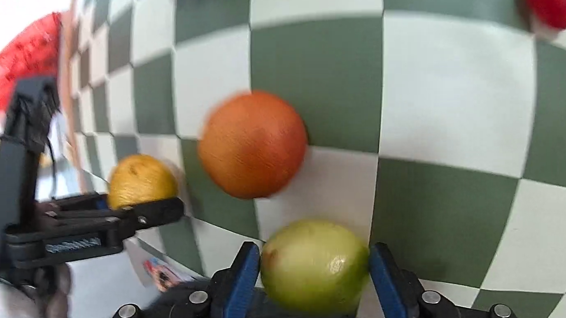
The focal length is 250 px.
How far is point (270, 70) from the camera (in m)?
0.130
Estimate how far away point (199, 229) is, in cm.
20.6
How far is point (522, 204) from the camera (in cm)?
9.7
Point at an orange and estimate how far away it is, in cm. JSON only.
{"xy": [252, 143], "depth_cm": 10.4}
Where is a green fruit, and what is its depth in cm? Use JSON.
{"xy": [314, 263], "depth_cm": 10.2}
